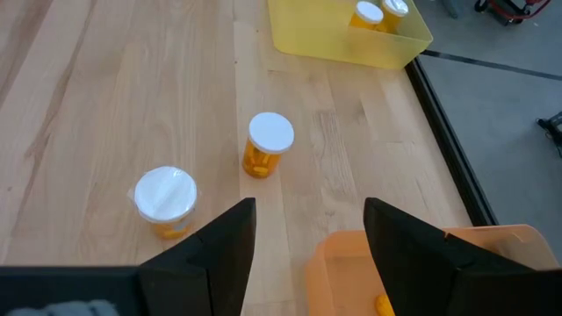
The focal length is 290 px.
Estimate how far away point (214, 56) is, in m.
0.393
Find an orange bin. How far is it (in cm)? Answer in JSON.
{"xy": [344, 283], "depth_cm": 28.2}
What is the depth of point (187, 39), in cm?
39.6
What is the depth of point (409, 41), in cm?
43.6
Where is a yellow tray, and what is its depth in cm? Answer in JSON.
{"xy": [313, 32], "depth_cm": 40.6}
